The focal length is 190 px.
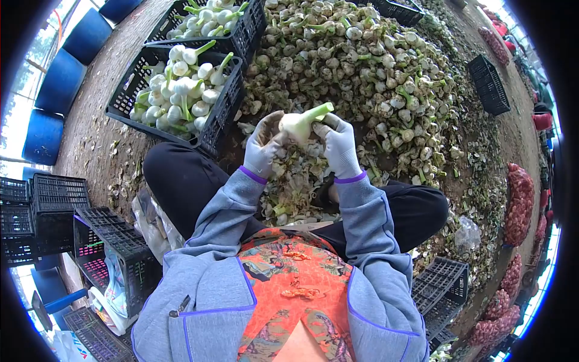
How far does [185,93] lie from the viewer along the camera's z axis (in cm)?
44.0

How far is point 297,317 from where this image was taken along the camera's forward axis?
0.172m

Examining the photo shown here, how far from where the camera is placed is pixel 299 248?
13.05 inches

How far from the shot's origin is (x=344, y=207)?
0.359 meters

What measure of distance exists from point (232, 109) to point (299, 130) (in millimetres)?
416

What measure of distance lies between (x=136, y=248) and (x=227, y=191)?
0.545 m

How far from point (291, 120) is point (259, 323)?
1.090 feet

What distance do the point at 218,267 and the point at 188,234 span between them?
0.661 feet

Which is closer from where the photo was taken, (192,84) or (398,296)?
(398,296)

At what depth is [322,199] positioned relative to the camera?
718mm

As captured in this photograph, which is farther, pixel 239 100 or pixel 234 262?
pixel 239 100

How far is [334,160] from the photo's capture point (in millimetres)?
331

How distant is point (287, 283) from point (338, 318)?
0.090 metres

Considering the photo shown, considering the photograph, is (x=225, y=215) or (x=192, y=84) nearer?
(x=225, y=215)

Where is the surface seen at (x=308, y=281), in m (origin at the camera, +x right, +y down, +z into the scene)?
(0.038, 0.143, 0.233)

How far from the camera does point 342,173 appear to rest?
13.31 inches

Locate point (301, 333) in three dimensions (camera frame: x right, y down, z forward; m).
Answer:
(0.022, 0.169, 0.153)

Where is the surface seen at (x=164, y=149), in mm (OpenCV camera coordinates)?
(-252, -68, 338)

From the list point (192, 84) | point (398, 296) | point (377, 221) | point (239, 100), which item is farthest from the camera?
point (239, 100)

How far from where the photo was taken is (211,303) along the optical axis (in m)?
0.169

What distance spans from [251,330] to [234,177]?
269 mm

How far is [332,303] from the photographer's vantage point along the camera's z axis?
0.645 feet

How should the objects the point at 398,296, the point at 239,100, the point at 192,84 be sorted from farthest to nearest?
the point at 239,100
the point at 192,84
the point at 398,296
